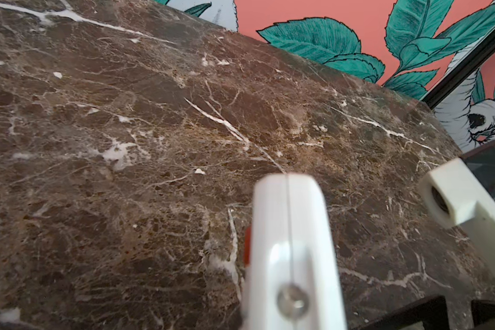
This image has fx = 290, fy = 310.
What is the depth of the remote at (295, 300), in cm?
6.6
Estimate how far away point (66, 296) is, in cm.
16.2
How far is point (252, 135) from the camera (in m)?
0.33
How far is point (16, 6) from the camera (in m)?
0.26
